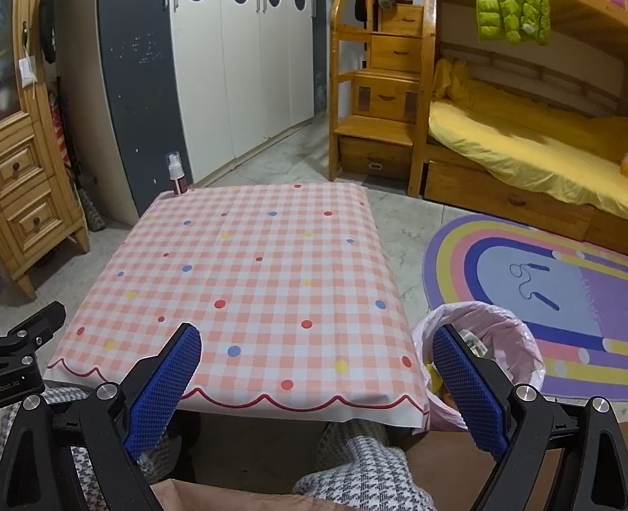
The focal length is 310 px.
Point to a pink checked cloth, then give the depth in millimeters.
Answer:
(253, 285), 404 millimeters

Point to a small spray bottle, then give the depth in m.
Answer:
(176, 174), 0.599 m

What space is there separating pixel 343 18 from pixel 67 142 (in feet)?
7.742

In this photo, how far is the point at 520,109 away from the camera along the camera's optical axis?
1.695 m

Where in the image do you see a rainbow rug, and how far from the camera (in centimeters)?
(560, 305), 85.6 centimeters

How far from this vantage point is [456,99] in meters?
1.756

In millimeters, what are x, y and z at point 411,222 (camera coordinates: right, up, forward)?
(428, 144, 1292)

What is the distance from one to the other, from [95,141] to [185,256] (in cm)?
110.6

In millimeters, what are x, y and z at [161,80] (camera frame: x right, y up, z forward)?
(-685, 773, 1075)

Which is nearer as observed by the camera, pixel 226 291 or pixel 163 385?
pixel 163 385

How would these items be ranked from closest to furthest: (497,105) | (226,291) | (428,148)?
(226,291) < (428,148) < (497,105)

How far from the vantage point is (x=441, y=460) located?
31.1cm

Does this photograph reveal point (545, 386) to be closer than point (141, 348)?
No

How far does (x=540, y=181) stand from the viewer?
42.81 inches

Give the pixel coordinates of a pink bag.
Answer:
[489,341]

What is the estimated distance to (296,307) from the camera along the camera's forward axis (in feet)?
1.227

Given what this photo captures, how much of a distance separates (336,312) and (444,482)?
0.900 ft

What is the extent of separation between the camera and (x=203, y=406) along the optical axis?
0.911 feet

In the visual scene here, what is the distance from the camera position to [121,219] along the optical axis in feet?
4.315

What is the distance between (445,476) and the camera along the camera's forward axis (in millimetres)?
290

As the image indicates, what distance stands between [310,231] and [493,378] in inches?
17.15
